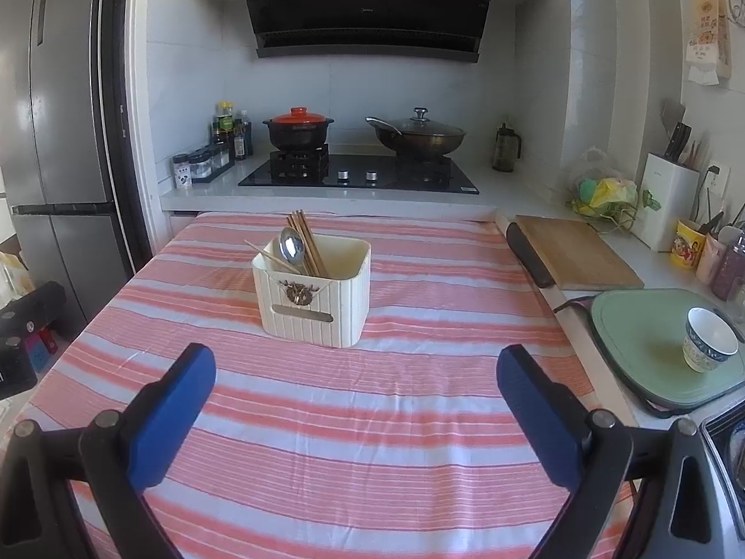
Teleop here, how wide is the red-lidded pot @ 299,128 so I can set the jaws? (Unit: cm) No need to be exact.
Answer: 20 cm
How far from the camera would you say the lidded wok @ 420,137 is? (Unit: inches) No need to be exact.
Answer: 40 in
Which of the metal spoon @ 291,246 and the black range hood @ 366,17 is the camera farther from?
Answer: The black range hood
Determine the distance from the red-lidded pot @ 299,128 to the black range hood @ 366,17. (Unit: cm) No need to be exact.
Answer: 50 cm
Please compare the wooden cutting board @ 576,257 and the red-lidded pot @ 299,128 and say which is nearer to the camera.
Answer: The wooden cutting board
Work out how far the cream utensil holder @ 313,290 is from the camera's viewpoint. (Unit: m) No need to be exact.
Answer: 0.46 m
